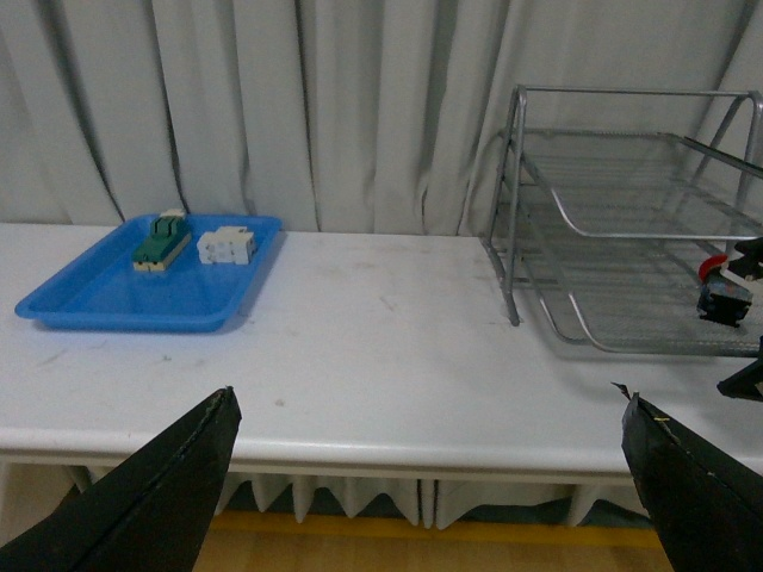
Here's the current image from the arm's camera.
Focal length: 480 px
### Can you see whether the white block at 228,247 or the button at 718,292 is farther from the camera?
the white block

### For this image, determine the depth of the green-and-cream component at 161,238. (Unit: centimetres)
around 73.7 centimetres

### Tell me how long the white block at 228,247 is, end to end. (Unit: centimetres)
around 8.7 centimetres

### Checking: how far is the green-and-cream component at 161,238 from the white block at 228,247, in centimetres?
around 12.3 centimetres

